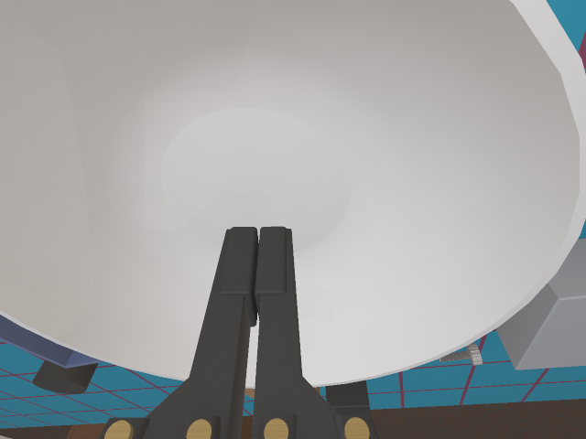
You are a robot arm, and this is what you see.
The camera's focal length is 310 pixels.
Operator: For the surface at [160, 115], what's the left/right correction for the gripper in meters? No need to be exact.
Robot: left 0.03
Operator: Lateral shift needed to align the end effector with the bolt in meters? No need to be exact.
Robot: right 0.14
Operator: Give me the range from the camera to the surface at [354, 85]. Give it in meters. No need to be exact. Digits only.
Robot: 0.09
